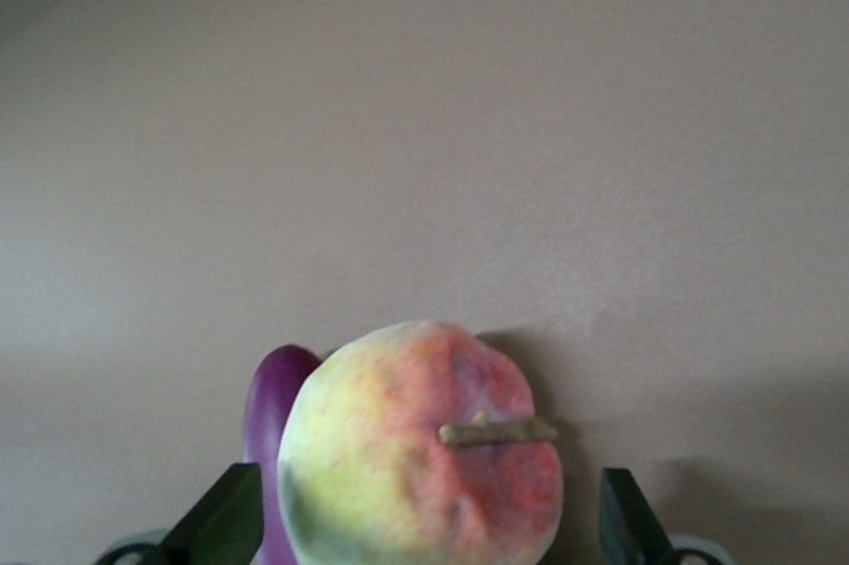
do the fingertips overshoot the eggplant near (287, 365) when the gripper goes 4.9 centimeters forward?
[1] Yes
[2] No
[1]
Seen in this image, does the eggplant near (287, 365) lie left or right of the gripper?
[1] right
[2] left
[2]
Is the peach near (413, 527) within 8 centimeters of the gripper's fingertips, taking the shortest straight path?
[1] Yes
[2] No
[1]
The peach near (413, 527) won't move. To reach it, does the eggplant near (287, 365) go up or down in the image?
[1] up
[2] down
[2]
